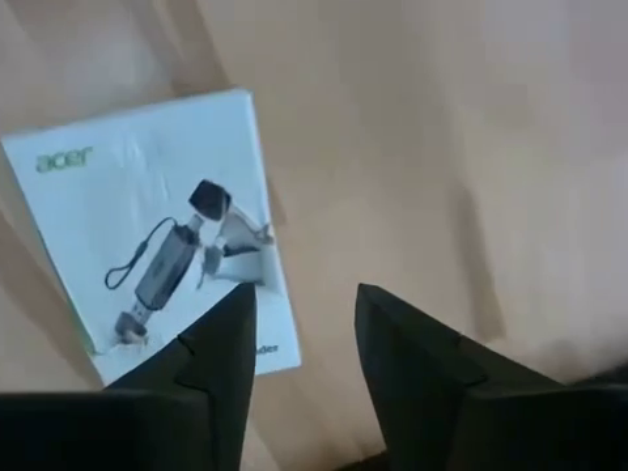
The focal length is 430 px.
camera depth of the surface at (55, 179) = 0.133 m.
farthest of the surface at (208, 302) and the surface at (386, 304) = The surface at (208, 302).
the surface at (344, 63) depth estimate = 0.151 m.
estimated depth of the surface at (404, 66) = 0.155 m.
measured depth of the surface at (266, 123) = 0.154 m.
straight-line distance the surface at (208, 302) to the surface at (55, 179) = 0.068 m.
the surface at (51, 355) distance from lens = 0.176 m.
